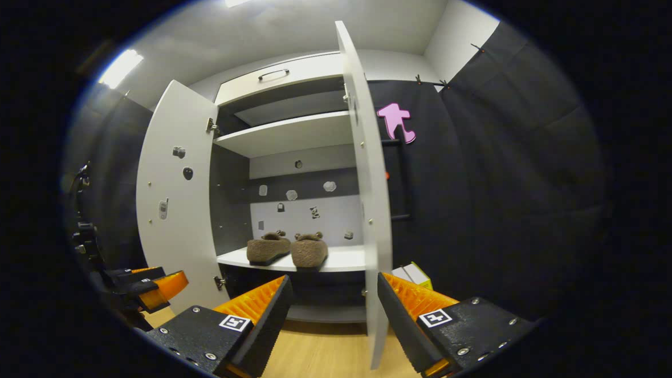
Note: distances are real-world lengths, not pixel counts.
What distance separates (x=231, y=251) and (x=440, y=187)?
37.85 inches

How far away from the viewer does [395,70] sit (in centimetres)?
138.2

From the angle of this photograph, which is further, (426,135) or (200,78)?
(200,78)

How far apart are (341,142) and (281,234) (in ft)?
1.662

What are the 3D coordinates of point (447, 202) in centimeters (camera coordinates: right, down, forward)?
(54.0, 7.4, 75.9)

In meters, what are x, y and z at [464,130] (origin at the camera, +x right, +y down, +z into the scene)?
(0.712, -0.364, 0.773)

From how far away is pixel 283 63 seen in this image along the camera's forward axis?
49.6 centimetres

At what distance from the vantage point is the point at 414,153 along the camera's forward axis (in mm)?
820

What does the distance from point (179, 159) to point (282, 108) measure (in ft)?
1.550

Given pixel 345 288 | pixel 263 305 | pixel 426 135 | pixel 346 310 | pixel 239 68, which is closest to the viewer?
pixel 263 305

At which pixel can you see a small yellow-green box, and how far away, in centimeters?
(415, 274), 46.6 centimeters

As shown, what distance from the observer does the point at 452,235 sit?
0.728 meters

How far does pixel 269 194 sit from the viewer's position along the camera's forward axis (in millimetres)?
762

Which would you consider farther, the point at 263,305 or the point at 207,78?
the point at 207,78

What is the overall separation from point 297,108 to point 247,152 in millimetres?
302

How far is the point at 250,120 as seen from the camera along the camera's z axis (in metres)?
0.716

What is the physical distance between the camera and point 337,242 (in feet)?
2.361

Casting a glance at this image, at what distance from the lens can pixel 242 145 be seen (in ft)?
2.002
